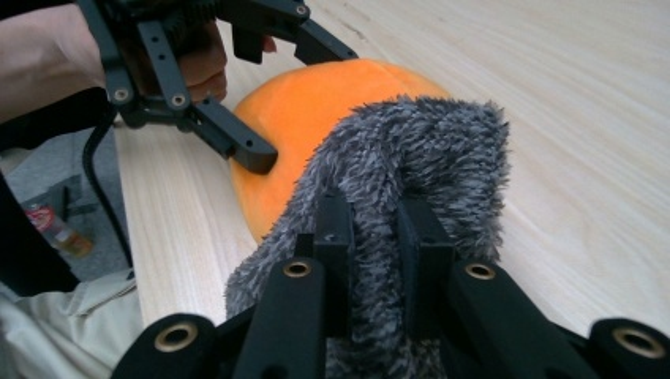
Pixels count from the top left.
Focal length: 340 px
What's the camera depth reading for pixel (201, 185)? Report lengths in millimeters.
260 mm.
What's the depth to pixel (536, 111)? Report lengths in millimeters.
257 mm.
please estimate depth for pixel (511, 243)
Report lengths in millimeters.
196 mm.
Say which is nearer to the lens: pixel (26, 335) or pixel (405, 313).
Pixel (405, 313).
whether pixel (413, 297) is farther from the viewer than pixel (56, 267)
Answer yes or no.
No.
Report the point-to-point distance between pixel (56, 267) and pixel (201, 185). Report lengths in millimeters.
310 mm.
